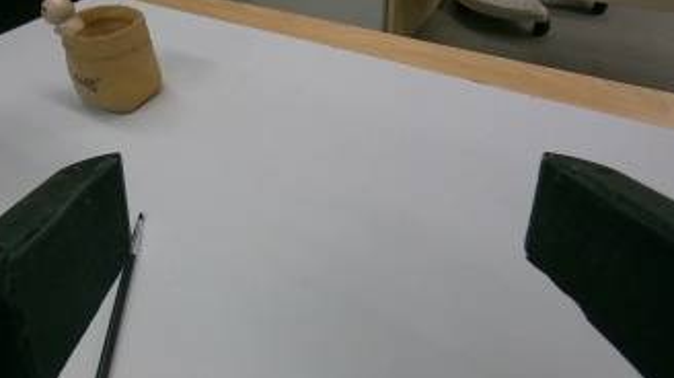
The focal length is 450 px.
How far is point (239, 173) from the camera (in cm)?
33.9
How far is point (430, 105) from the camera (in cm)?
38.9
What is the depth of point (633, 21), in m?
1.76
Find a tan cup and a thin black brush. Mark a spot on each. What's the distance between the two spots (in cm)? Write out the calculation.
Tan cup: at (109, 56), depth ≈ 37.8 cm
Thin black brush: at (118, 303), depth ≈ 25.5 cm
Difference in the image plane ≈ 17.4 cm
Depth difference = 37.8 - 25.5 = 12.3 cm
Total distance = sqrt(difference in the image plane^2 + depth difference^2) = sqrt(17.4^2 + 12.3^2) = 21.3 cm
